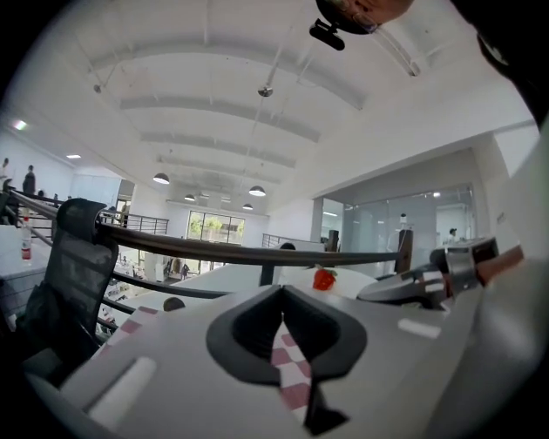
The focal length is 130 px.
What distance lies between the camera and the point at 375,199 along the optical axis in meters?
3.42

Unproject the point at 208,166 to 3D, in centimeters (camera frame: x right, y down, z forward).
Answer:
(-237.2, -190.1, 429.8)

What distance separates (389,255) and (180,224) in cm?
618.6

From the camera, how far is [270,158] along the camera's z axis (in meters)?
3.96

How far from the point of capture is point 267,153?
12.708 ft

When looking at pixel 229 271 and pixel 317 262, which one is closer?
pixel 317 262

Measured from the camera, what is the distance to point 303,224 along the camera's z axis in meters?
3.85

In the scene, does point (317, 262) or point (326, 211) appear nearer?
point (317, 262)

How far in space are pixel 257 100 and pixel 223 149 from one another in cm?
179.2

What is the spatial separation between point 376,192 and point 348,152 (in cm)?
179.7

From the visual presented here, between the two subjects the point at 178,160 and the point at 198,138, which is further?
the point at 178,160

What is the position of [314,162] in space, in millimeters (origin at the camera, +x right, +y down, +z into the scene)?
(1036, -1507, 3221)

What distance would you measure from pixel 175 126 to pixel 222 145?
146.5cm

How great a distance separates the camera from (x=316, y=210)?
3632mm

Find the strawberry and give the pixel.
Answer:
(325, 279)

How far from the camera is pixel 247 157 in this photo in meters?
3.71

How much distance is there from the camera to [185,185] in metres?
4.99

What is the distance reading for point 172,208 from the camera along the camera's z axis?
4702mm
